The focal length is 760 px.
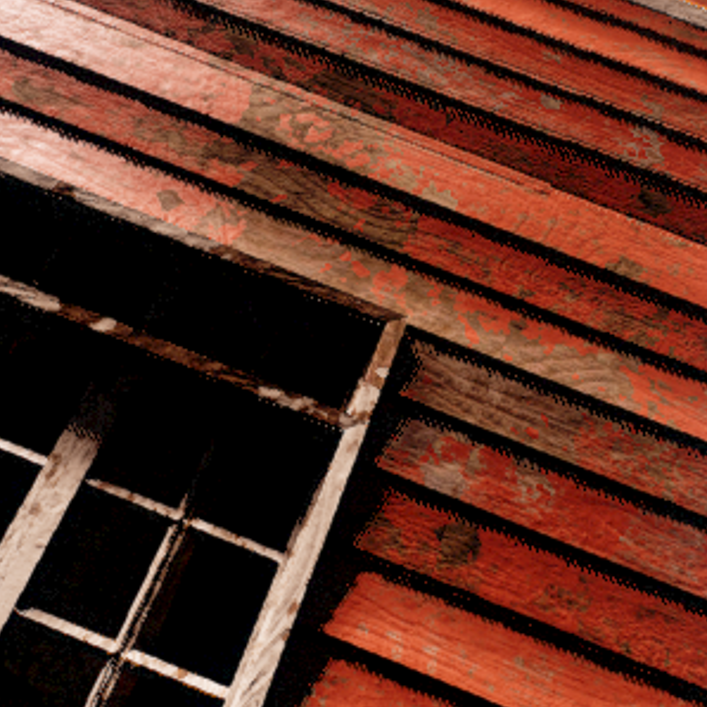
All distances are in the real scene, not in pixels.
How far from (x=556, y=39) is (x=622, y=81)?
0.29 meters

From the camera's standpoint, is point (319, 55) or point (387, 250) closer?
point (387, 250)

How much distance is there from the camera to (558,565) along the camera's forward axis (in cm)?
210

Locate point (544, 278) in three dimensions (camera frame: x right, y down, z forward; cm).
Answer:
(61, -24, 237)

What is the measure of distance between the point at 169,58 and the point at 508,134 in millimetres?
1186

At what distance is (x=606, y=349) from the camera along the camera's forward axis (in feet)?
7.62

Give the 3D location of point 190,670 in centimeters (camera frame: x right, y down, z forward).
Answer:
(-42, 81, 210)

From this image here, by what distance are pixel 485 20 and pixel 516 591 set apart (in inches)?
77.7

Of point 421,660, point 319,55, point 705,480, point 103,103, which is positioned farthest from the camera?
point 319,55

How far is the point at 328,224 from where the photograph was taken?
2.35 metres

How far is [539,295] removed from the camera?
2343 millimetres

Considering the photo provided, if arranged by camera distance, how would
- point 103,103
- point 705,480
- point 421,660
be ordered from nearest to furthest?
point 421,660, point 705,480, point 103,103

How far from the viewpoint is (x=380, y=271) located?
2328 mm

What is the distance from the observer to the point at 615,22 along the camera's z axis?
276cm

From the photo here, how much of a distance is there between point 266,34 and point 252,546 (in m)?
1.70

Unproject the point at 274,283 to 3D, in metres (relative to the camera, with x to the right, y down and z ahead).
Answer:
(-0.23, -0.22, 2.27)

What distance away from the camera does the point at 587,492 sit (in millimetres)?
2175

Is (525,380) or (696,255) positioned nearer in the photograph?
(525,380)

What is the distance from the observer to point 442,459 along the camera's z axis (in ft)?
7.08

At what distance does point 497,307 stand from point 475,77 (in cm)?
89

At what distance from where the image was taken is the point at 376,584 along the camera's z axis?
2046mm

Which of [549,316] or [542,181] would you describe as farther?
[542,181]

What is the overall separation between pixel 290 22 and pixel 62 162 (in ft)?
3.05
